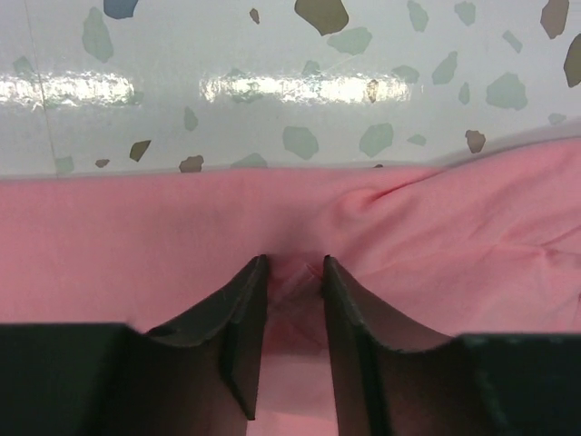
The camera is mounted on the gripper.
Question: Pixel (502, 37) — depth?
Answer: 5.7 inches

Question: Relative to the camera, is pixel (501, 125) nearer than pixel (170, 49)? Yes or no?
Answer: No

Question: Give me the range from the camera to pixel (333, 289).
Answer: 4.2 inches

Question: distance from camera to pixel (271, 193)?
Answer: 5.7 inches

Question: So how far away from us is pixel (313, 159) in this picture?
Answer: 5.8 inches

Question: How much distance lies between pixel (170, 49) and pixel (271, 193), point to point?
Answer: 2.5 inches

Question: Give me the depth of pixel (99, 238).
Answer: 5.7 inches

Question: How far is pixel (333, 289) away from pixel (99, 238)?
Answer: 3.9 inches

